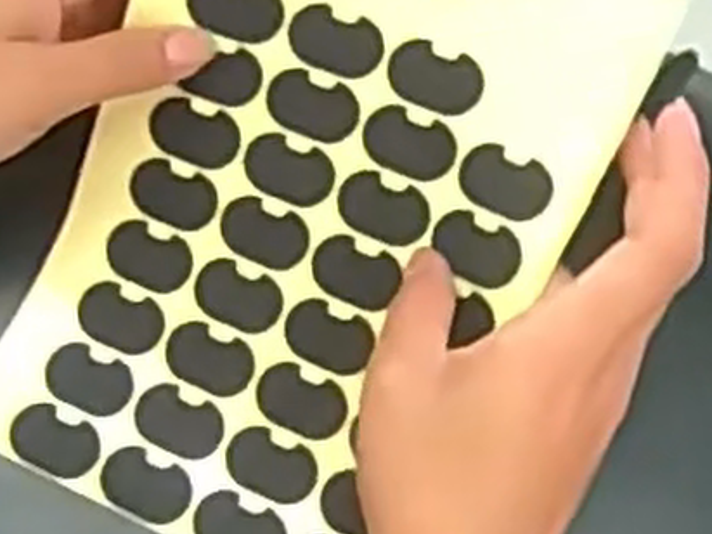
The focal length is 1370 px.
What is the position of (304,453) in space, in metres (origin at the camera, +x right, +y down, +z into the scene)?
(-0.016, 0.058, 0.431)

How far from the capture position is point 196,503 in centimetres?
42.7

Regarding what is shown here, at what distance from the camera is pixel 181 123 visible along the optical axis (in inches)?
17.09

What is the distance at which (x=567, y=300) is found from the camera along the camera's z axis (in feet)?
1.193

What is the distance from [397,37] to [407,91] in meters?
0.017

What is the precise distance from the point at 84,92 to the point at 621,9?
15.9 cm

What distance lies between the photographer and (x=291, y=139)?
0.430 meters

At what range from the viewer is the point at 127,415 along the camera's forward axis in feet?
1.425

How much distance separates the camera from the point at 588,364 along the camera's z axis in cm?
36.2

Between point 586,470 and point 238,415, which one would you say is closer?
point 586,470

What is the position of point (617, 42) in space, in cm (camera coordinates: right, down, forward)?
(7.7, -6.6, 40.1)

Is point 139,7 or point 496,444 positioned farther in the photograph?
point 139,7

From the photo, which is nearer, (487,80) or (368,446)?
(368,446)

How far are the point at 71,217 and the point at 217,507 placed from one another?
0.344 ft

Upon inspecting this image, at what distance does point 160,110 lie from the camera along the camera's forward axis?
0.433 meters

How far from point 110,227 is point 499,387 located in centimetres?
15.2

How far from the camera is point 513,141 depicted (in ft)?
1.362

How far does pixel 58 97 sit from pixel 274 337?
10.4 cm

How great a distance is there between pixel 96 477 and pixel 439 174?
0.143 m

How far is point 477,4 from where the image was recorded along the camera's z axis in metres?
0.406

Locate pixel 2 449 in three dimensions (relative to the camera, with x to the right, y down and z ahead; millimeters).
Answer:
(-112, 58, 433)
